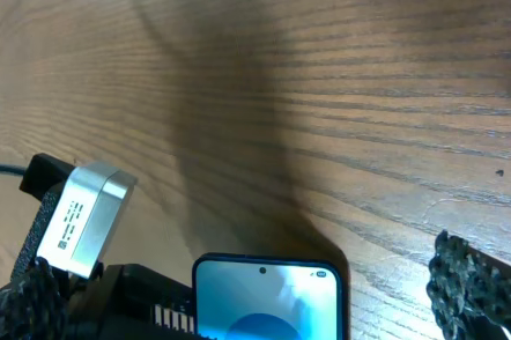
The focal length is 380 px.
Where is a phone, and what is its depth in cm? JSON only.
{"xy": [267, 298], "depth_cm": 18.3}
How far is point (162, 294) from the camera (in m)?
0.204
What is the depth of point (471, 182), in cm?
13.9
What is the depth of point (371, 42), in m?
0.164
